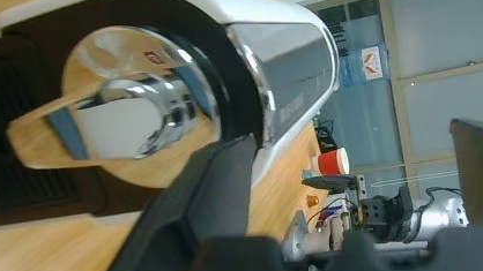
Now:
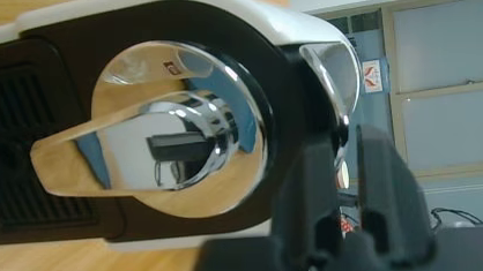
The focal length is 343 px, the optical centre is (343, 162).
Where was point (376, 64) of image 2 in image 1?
[375, 50]
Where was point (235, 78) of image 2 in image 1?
[187, 58]
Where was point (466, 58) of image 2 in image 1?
[466, 39]
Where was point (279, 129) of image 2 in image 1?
[233, 105]
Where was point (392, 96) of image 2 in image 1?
[393, 82]
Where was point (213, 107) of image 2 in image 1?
[169, 86]
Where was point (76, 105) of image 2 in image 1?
[51, 91]
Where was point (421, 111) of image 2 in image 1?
[423, 95]
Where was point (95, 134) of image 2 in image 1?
[64, 110]
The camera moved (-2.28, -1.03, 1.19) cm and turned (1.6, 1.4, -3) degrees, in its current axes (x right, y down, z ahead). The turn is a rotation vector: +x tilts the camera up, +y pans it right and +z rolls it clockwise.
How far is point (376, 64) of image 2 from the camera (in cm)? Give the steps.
In image 1: (375, 50)
Lens distortion: small
With the camera's turn undone = (375, 50) rotated by (-1.6, -1.4, 3) degrees = (372, 62)
Parallax in x = 372 − 376 = -4 px, too small to triangulate
Estimated depth ≈ 237.9 cm
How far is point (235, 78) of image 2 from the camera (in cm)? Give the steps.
In image 1: (187, 58)
Lens distortion: small
With the camera's turn undone = (187, 58) rotated by (-1.6, -1.4, 3) degrees = (184, 59)
Parallax in x = 184 − 235 = -51 px
Pixels from centre = 184 − 343 = -159 px
Depth = (focal length × move right − pixels from centre × move ahead) ÷ parallax = (343 × (-2.28) − (-159) × 1.19) ÷ (-51) = (-782.04 − (-189.21)) ÷ (-51) = -592.83 ÷ (-51) = 11.6 cm
